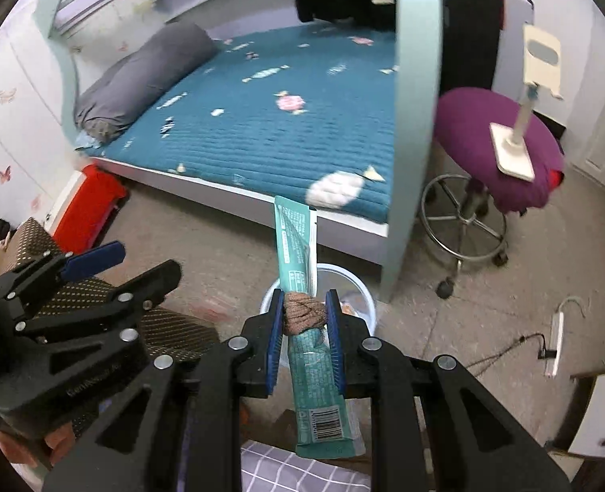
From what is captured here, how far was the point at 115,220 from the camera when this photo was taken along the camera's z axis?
4.144ft

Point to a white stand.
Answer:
(520,148)

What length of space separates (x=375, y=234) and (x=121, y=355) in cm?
38.4

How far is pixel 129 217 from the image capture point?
122.6 cm

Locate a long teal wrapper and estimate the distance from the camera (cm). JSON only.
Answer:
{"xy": [313, 382], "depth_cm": 9.6}

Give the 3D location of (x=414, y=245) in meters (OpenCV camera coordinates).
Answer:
(0.373, 0.001, 0.769)

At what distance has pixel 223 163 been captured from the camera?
51.9 centimetres

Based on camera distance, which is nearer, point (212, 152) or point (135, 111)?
point (212, 152)

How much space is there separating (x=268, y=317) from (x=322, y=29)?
1.376 meters

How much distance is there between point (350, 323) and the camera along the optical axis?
9.4 centimetres

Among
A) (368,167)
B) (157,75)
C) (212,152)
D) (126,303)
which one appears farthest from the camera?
(157,75)

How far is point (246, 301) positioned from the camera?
32.74 inches

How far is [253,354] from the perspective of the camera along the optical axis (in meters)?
0.079

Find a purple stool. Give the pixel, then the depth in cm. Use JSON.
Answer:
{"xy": [469, 127], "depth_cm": 33.8}

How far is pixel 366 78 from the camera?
0.552 metres

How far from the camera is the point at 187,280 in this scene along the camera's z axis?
926 millimetres

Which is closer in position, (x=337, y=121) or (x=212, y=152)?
(x=337, y=121)

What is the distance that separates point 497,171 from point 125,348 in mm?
470

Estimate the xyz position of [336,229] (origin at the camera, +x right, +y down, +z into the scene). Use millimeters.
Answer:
(63, -29, 450)

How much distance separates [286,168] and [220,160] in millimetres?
188
